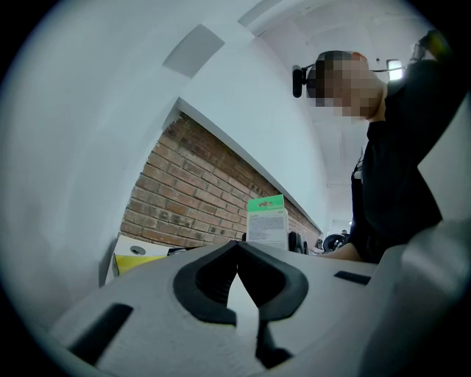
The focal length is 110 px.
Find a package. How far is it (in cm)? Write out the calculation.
Pixel: (266, 219)
Endpoints: (246, 222), (288, 222)
Size in the image = 288 - 246 = 42 px
Physical size ≈ 6.9 cm
Depth = focal length · physical size / size in the image = 110 · 6.9 / 42 = 18.1 cm
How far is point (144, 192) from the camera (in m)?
0.442
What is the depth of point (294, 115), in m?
1.129
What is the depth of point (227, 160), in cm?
73.5
